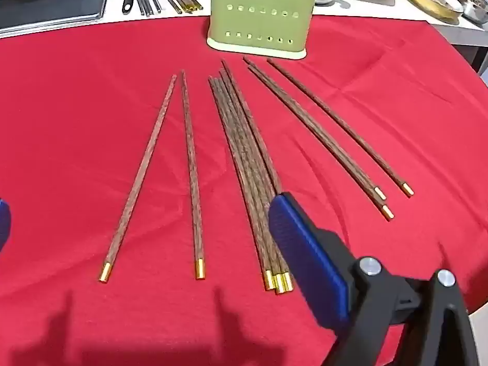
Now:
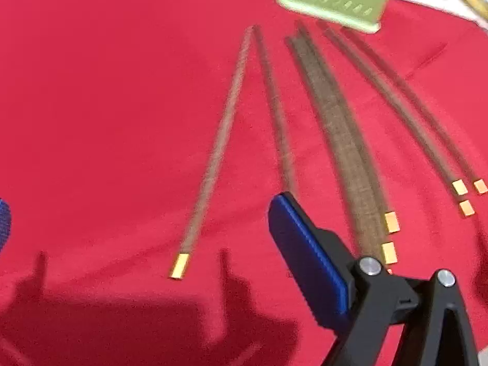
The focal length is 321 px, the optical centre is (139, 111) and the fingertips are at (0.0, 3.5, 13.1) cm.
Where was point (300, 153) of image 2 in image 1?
[208, 181]
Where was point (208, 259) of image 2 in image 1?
[127, 267]
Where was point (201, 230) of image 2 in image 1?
[120, 246]
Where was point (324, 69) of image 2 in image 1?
[237, 105]
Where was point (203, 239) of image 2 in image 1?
[122, 253]
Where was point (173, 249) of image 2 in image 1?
[102, 260]
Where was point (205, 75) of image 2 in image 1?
[139, 116]
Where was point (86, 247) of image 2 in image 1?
[43, 260]
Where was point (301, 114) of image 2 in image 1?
[215, 146]
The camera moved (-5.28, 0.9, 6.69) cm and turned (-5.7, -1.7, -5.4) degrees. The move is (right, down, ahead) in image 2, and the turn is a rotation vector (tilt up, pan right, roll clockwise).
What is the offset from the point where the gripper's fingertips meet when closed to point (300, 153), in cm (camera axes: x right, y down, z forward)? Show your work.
Match in image 1: (208, 181)
Lens distortion: too large to triangulate
Estimated depth ≈ 21.3 cm
Right of the camera ≈ 11.9 cm
Down from the camera ≈ 3.1 cm
Offset = (right, down, depth) − fingertips = (11.9, 3.1, 21.3) − (0.0, 3.5, 13.1) = (11.9, -0.4, 8.2) cm
Between the fingers? no
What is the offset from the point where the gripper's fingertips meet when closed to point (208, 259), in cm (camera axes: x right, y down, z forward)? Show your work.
Match in image 1: (127, 267)
Lens distortion: too large to triangulate
Estimated depth ≈ 17.2 cm
Right of the camera ≈ 4.1 cm
Down from the camera ≈ 8.7 cm
Offset = (right, down, depth) − fingertips = (4.1, 8.7, 17.2) − (0.0, 3.5, 13.1) = (4.1, 5.2, 4.1) cm
Between the fingers? no
